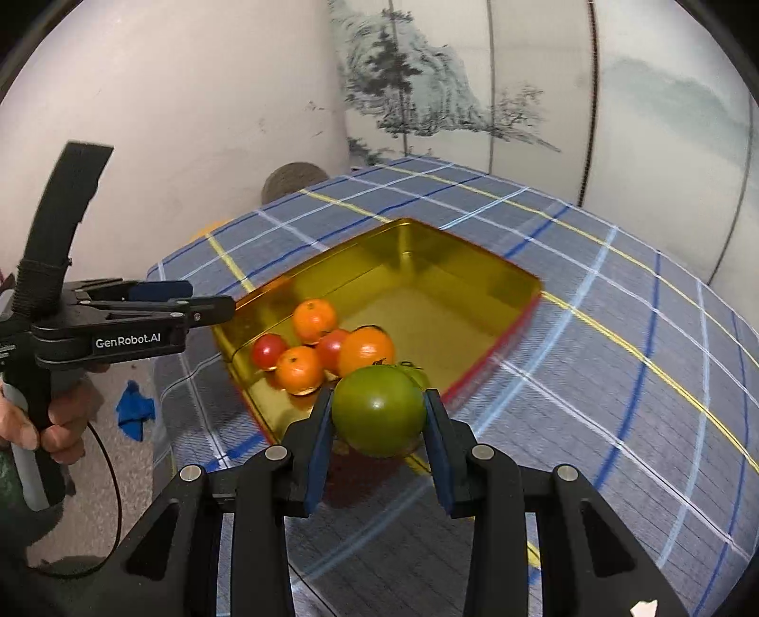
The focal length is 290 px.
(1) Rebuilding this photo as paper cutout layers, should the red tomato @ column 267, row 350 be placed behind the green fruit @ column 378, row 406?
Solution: yes
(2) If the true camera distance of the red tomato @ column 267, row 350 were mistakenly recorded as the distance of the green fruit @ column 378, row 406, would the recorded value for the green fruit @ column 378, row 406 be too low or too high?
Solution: too high
